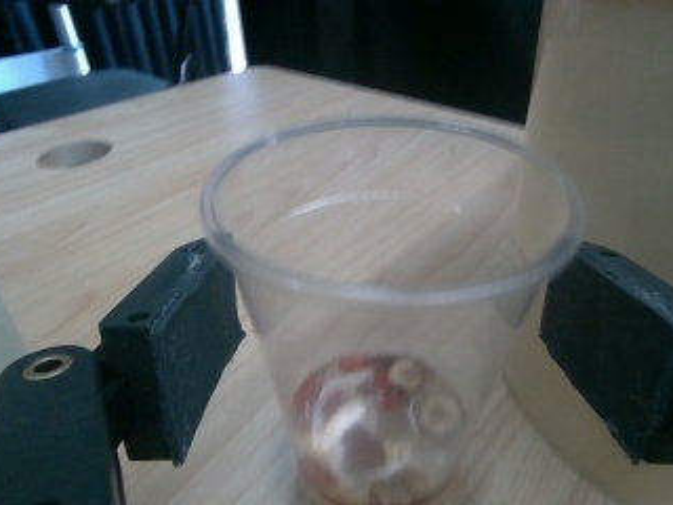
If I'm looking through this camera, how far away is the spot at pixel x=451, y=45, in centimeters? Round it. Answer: 121 centimeters
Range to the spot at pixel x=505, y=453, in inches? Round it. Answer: 6 inches
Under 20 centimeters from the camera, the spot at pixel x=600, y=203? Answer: yes
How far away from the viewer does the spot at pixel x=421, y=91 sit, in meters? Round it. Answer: 1.33 meters
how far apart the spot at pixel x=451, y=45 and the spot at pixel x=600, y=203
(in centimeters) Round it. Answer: 127 centimeters
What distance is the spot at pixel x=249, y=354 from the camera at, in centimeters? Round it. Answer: 18 centimeters
